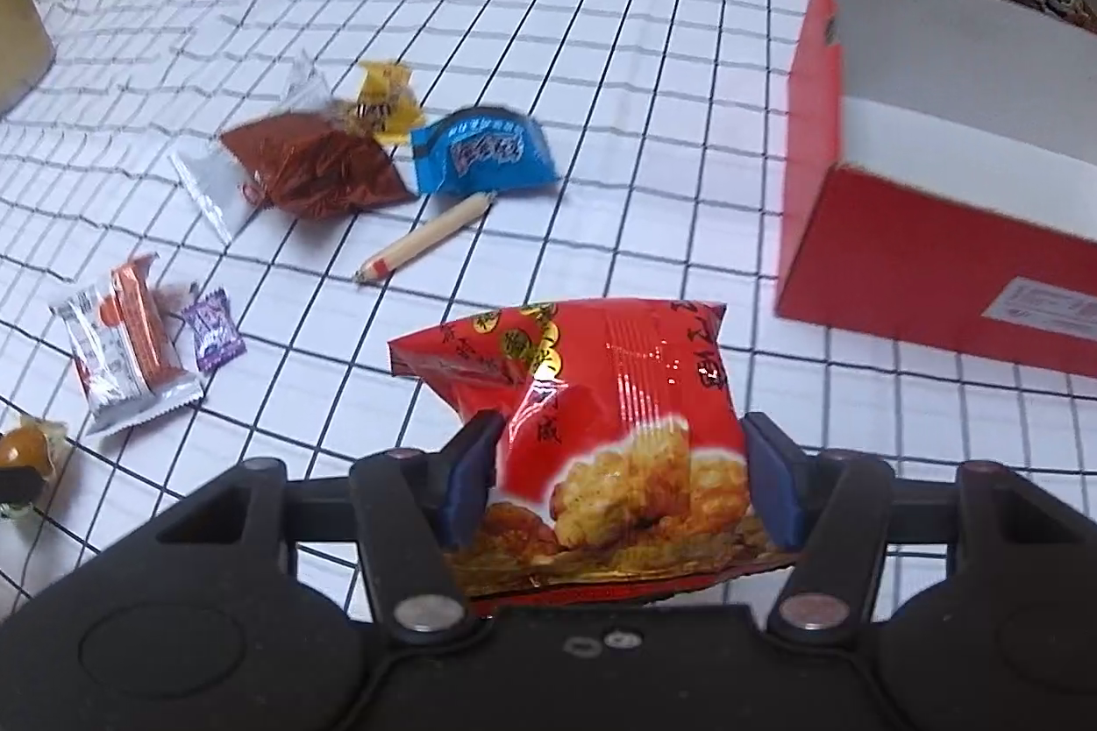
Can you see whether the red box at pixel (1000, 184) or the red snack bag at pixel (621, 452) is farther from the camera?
The red box.
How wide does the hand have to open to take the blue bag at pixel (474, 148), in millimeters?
47 mm.
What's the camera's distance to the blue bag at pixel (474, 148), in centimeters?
34.1 cm.
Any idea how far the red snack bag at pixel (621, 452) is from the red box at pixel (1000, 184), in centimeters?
38.1 cm.
